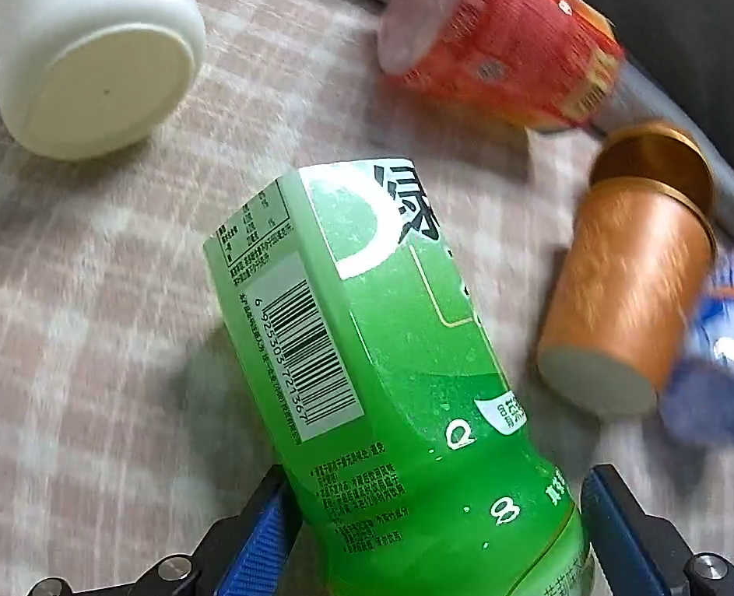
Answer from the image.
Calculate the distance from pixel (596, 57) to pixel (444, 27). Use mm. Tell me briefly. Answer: The Euclidean distance from pixel (596, 57) to pixel (444, 27) measures 77 mm.
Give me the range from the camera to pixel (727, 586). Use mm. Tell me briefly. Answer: In camera coordinates, pixel (727, 586) has a depth of 52 mm.
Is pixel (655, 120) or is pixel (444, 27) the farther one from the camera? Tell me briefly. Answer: From the camera's viewpoint, the farther of pixel (655, 120) and pixel (444, 27) is pixel (655, 120).
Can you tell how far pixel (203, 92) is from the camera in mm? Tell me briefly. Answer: Along the camera's viewing axis, pixel (203, 92) is 176 mm out.
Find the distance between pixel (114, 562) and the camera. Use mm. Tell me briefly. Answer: Pixel (114, 562) sits 105 mm from the camera.
